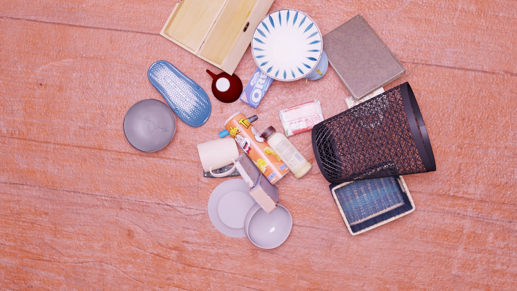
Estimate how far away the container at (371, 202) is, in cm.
101.4
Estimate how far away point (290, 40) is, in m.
0.912
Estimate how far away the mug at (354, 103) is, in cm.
100.8
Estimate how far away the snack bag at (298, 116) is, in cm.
103.0
